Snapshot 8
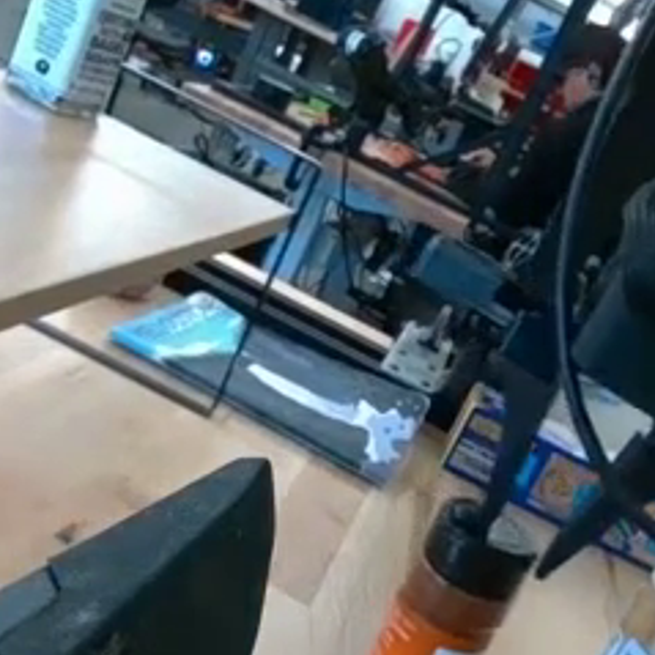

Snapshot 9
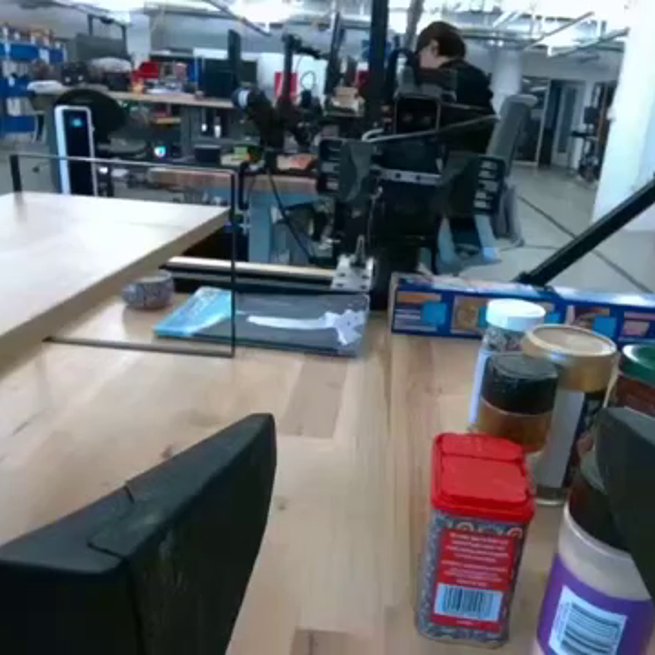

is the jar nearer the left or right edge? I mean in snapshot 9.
Right.
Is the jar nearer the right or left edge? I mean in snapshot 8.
Left.
